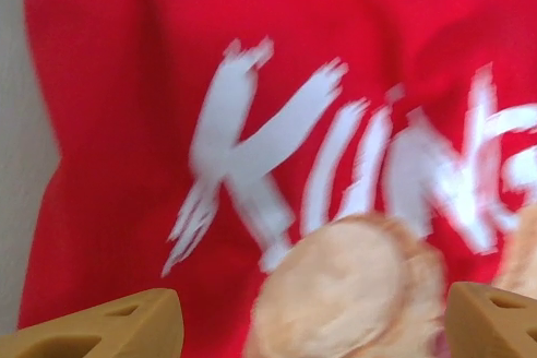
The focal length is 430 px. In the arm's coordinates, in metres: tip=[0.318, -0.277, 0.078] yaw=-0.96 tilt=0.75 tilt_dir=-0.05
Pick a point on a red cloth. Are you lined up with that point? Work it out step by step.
Red cloth: pixel (436, 67)
Where the gripper would land if lowered vertically: (242, 274)
Error right in the image ≈ 0.066 m
Error up in the image ≈ 0.071 m
Image right, in the arm's axes = (cos(yaw), sin(yaw)) = (cos(-0.96), sin(-0.96)) = (0.574, -0.819)
Image up, in the arm's axes = (-sin(yaw), cos(yaw)) = (0.819, 0.574)
Move = error right * image right + error up * image up = 0.066 * (0.574, -0.819) + 0.071 * (0.819, 0.574) = (0.096, -0.013) m
New position = tip + move = (0.318, -0.277) + (0.096, -0.013) = (0.414, -0.290) m
Distance to move = sqrt(0.096^2 + (-0.013)^2) = 0.097 m
Lined up (within 0.02 m)? 0.097 >= 0.02, so no
